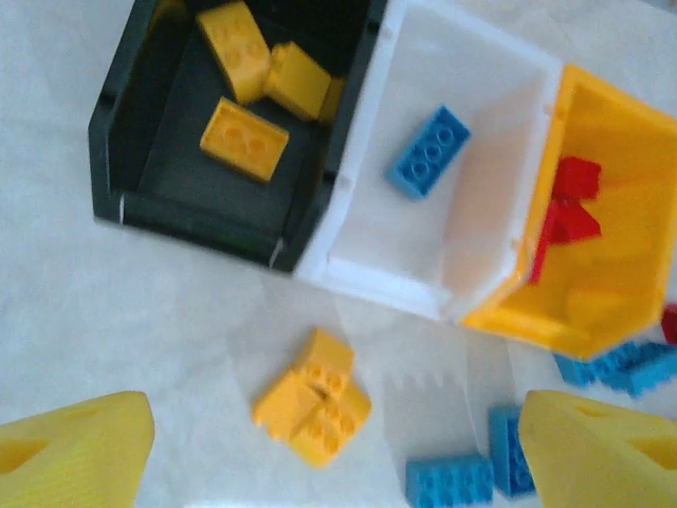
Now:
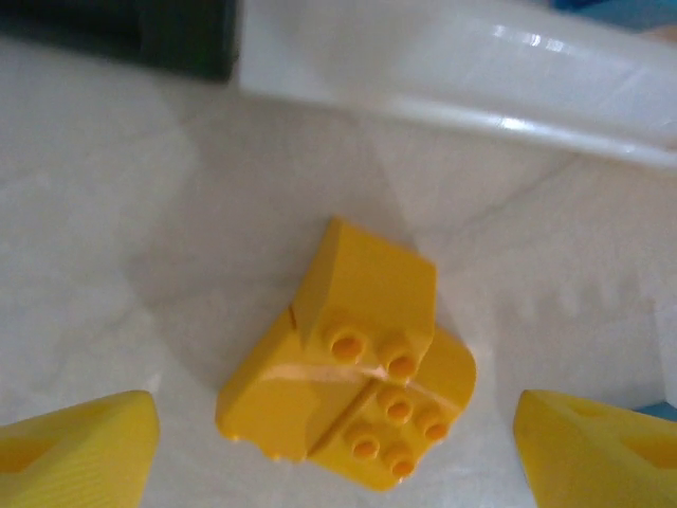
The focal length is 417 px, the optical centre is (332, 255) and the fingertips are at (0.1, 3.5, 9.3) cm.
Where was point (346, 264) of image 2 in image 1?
[319, 343]
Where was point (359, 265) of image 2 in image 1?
[323, 345]
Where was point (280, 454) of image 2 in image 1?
[277, 433]
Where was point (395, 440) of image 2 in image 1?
[331, 433]
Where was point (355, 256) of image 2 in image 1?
[322, 341]
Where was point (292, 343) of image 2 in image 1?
[292, 376]
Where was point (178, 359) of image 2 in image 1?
[237, 384]
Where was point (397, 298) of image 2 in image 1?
[337, 360]
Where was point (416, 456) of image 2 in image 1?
[339, 443]
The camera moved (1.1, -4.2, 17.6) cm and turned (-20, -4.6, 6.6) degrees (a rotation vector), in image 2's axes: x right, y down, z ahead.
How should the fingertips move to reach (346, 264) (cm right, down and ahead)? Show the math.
Match in image 1: (319, 343)
Lens distortion: small
With the camera's turn undone = (319, 343) rotated by (20, 4.6, -6.6) degrees = (354, 195)
Disparity in y = 195 − 264 = -69 px
Pixels from centre = 195 − 255 = -60 px
Depth = (focal length × move down − pixels from centre × move ahead) / disparity = (417 × (-4.2) − (-60) × 17.6) / (-69) = (-1751.4 − (-1056)) / (-69) = -695.4 / (-69) = 10.1 cm
Right of the camera = (x − centre x) × depth / focal length = (346 − 332) × 10.1 / 417 = 0.3 cm
Down from the camera = (y − centre y) × depth / focal length = (264 − 255) × 10.1 / 417 = 0.2 cm
Offset = (right, down, depth) − fingertips = (0.3, 0.2, 10.1) − (0.1, 3.5, 9.3) = (0.2, -3.3, 0.8) cm
If I closed now, would that point be between the fingertips? no
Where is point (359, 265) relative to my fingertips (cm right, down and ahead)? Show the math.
Match in image 1: (323, 345)
Lens distortion: small
With the camera's turn undone = (323, 345) rotated by (20, 4.6, -6.6) degrees = (359, 196)
Disparity in y = 196 − 265 = -69 px
Pixels from centre = 196 − 255 = -59 px
Depth = (focal length × move down − pixels from centre × move ahead) / disparity = (417 × (-4.2) − (-59) × 17.6) / (-69) = (-1751.4 − (-1038.4)) / (-69) = -713 / (-69) = 10.3 cm
Right of the camera = (x − centre x) × depth / focal length = (359 − 332) × 10.3 / 417 = 0.7 cm
Down from the camera = (y − centre y) × depth / focal length = (265 − 255) × 10.3 / 417 = 0.2 cm
Offset = (right, down, depth) − fingertips = (0.7, 0.2, 10.3) − (0.1, 3.5, 9.3) = (0.6, -3.3, 1.0) cm
If I closed now, would that point be between the fingertips? no
